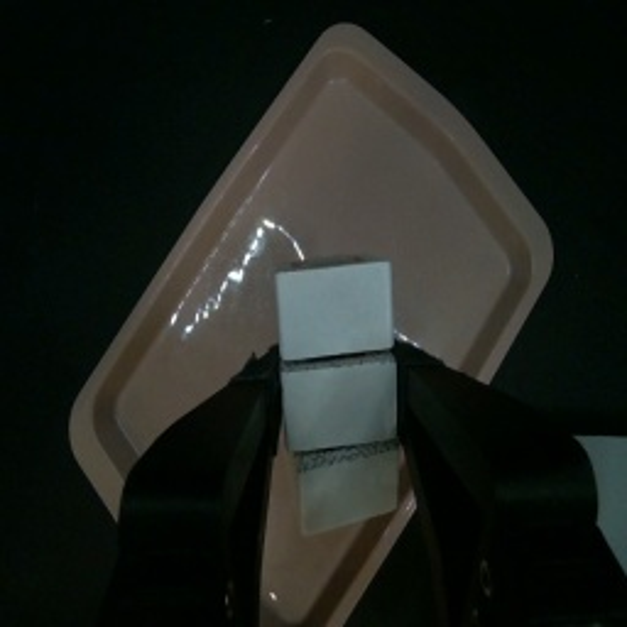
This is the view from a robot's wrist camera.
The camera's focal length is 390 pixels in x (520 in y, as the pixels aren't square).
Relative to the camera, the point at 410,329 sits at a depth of 18.0 cm.
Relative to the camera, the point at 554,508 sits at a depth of 5.6 cm.
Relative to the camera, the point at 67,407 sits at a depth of 18.7 cm.
